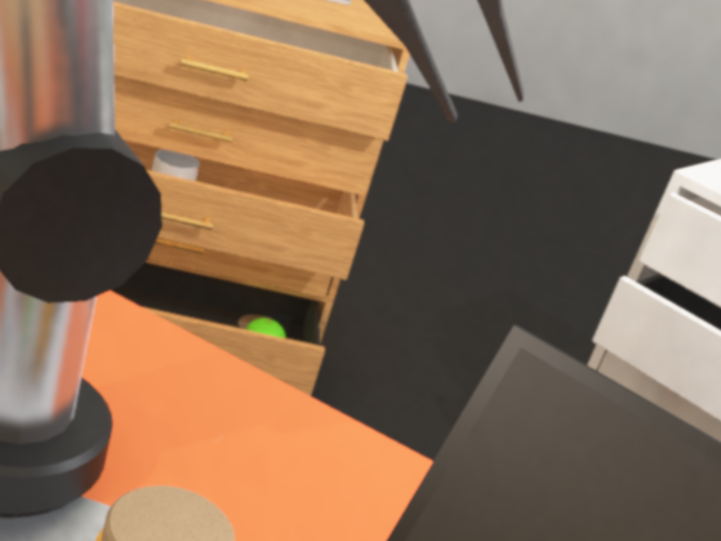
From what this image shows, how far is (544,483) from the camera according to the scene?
54.8 centimetres

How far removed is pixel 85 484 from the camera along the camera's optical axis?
0.644 metres

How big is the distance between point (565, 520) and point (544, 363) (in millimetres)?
78

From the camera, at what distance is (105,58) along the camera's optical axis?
0.536 metres

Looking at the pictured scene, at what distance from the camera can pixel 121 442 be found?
0.709 meters

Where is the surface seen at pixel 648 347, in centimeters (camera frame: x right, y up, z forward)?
(40.5, -10.9, 157.9)

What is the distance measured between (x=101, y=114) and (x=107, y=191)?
39 mm

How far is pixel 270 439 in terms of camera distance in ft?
2.486

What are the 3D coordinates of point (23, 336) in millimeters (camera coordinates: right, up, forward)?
(-185, -36, 589)

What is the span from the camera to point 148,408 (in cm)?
74.9

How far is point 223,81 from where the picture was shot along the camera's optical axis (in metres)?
1.728

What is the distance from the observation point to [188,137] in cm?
182.8

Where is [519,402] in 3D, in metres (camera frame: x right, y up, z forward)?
(0.080, -0.067, 0.561)

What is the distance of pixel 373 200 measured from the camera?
115.60 inches
